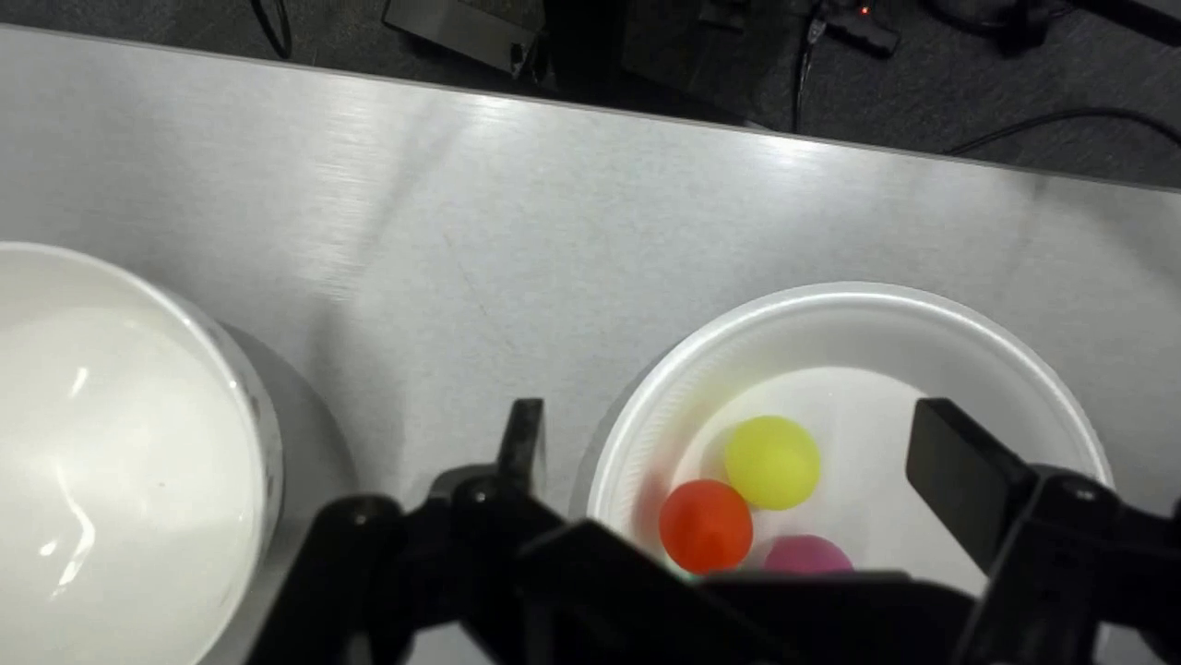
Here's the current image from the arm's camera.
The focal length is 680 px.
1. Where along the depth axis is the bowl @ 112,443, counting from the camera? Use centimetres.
30.1 cm
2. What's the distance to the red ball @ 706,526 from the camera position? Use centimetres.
27.0 cm
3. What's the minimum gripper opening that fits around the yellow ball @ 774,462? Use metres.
0.039 m
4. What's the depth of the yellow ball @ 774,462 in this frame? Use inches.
10.9 in
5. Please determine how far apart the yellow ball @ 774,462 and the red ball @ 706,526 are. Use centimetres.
3.8 cm
